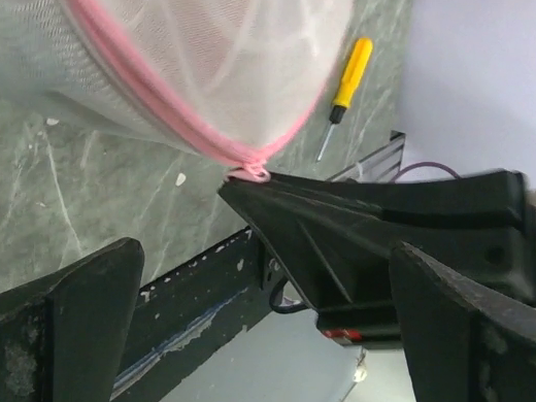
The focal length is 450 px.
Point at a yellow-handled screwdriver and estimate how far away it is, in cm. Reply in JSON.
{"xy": [355, 69], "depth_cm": 47.8}
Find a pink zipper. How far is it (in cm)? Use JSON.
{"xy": [102, 30], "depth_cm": 12.0}
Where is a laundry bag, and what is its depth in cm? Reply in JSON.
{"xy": [166, 43], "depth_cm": 13.5}
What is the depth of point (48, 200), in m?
0.241
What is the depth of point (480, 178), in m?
0.187
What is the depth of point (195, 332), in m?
0.387
